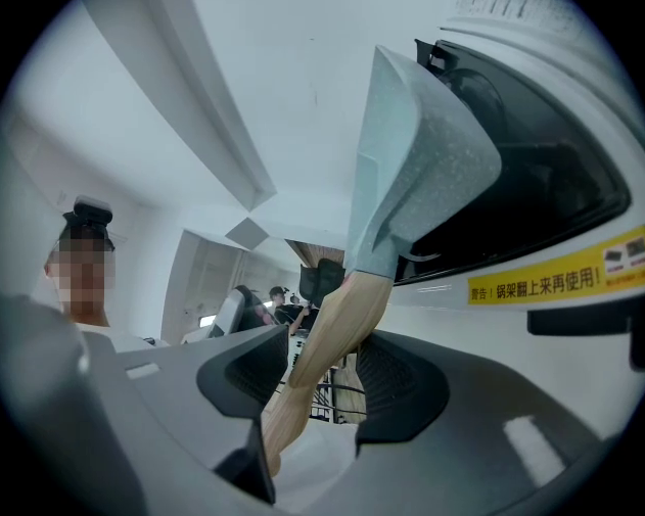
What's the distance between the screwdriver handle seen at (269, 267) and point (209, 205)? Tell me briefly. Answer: I don't see the screwdriver handle anywhere in the frame.
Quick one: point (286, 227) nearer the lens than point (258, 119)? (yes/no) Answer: No.
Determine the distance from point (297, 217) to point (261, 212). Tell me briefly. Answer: Around 23.2 centimetres.
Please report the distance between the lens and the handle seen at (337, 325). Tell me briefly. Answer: Looks like 7.4 centimetres.
